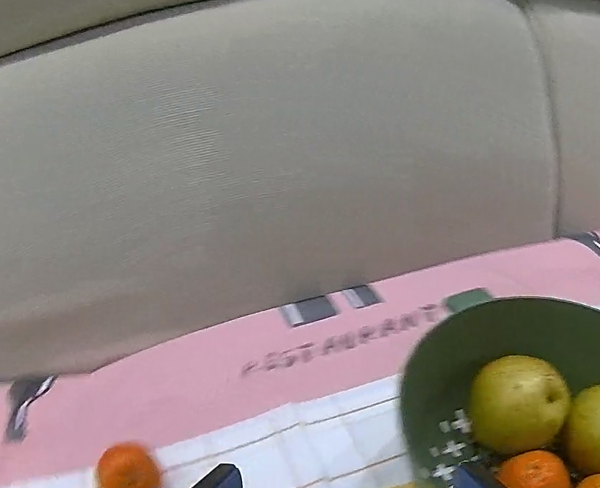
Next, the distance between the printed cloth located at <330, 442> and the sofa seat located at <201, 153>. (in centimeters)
25.4 centimeters
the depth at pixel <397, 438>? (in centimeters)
33.7 centimeters
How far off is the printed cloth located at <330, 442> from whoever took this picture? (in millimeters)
338 millimeters
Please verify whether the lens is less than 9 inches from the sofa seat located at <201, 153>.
no
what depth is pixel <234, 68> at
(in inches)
17.5 inches
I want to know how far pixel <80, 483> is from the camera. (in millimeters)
326 millimeters
